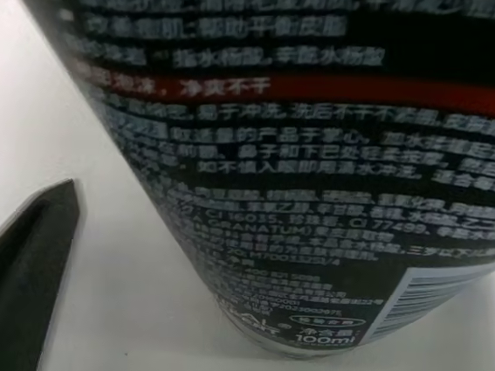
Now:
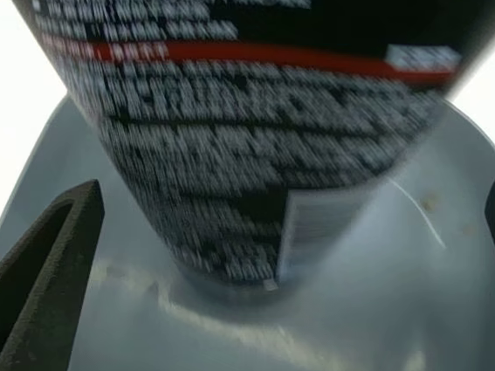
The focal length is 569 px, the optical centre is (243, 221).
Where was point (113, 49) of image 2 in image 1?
on the gripper
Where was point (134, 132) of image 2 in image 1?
on the gripper
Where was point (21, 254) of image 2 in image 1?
on the gripper
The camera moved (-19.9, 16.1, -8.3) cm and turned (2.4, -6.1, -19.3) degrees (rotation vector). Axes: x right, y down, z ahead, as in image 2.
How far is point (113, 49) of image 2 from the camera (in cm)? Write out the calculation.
Match in image 1: it moves with the camera, so can't triangulate
Estimated depth ≈ 7.2 cm
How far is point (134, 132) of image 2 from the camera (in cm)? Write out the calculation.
Match in image 1: it moves with the camera, so can't triangulate
Estimated depth ≈ 8.7 cm
